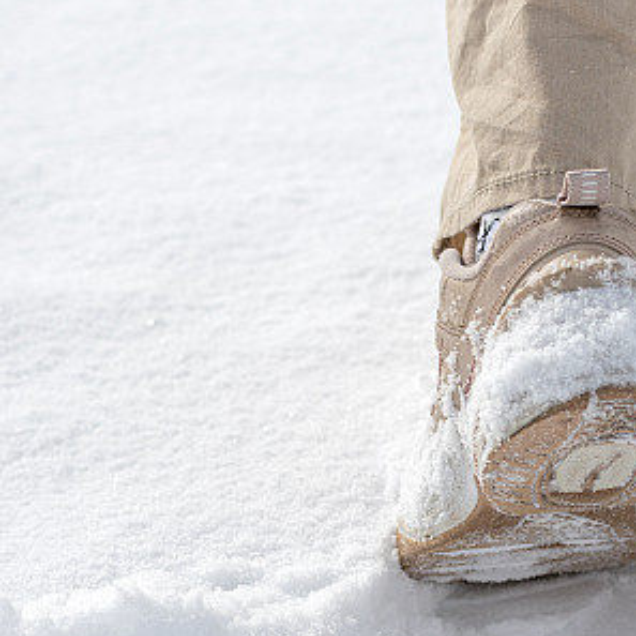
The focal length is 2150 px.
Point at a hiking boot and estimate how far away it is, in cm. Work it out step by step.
Position in the image: (555, 395)
Endpoints: (504, 579), (607, 176)
Apparent size = √((607 − 504)² + (579 − 176)²) = 416 px
Real size ≈ 16.0 cm
Distance from the camera = focal length × real size ÷ apparent size = 2150 × 16.0 ÷ 416 = 82.7 cm
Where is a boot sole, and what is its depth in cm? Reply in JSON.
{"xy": [568, 489], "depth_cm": 83.8}
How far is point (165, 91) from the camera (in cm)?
139.1
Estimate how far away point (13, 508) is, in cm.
98.0
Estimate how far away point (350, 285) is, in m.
1.179
